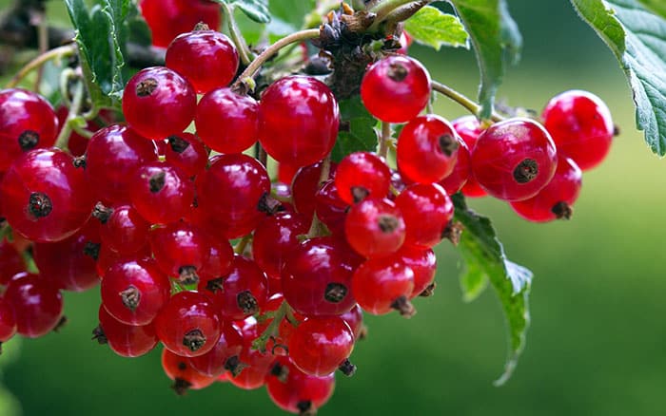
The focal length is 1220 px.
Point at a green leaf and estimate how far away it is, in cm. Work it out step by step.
Location: (499, 277)
Endpoints: (459, 194), (521, 351)
Size in the image = sqrt((521 - 459)^2 + (351 - 194)^2) = 169 px
Actual size: about 2.3 cm
Depth = focal length * actual size / size in the image = 1220 * 2.3 / 169 = 16.6 cm
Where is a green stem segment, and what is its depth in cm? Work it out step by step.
Location: (272, 52)
Endpoints: (233, 85), (318, 28)
Size in the image = sqrt((318 - 233)^2 + (85 - 28)^2) = 102 px
Actual size: about 1.1 cm
Depth = focal length * actual size / size in the image = 1220 * 1.1 / 102 = 13.2 cm
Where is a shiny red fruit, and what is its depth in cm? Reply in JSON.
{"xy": [298, 121], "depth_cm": 12.9}
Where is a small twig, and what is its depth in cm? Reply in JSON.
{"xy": [462, 100], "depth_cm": 14.6}
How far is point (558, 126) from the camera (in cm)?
15.6
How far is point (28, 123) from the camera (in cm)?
14.8
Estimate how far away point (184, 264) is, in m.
0.131
